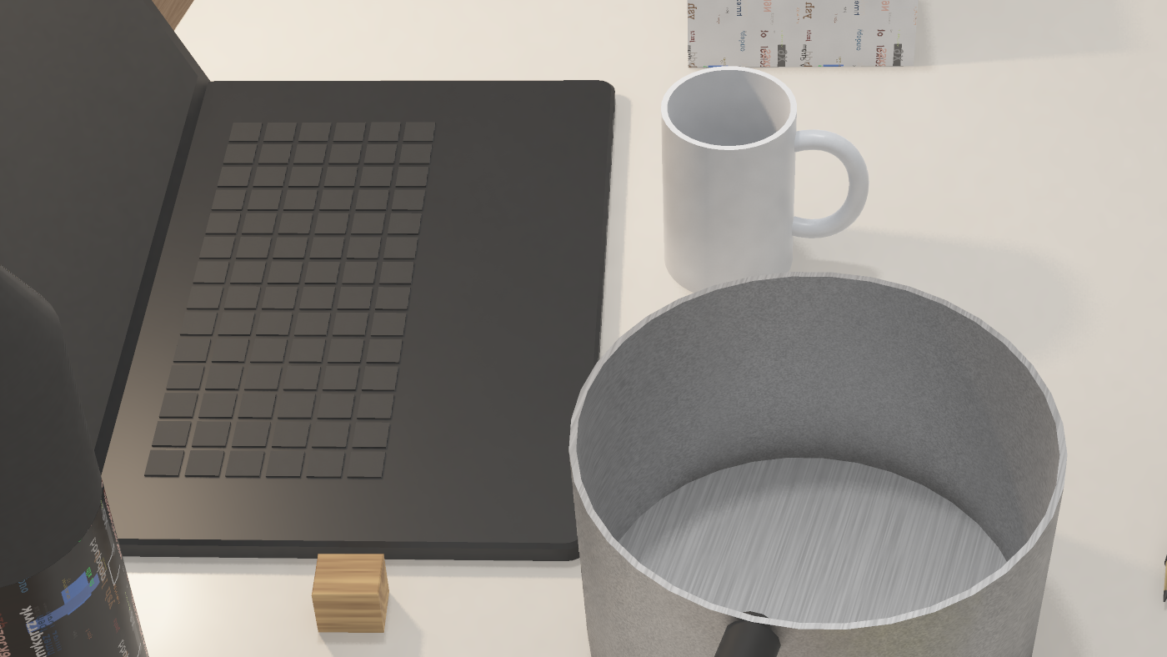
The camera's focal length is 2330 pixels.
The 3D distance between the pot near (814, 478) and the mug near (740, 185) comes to 0.149 metres.
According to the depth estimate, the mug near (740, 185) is 1.121 metres from the camera.
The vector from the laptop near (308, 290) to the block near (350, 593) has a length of 0.214 metres.
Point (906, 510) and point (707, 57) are 0.351 metres apart.
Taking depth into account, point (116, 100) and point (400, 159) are 0.152 metres apart.
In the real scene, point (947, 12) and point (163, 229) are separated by 0.467 metres, point to point.
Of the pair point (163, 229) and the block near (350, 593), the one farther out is point (163, 229).
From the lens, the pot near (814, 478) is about 1.076 metres away.
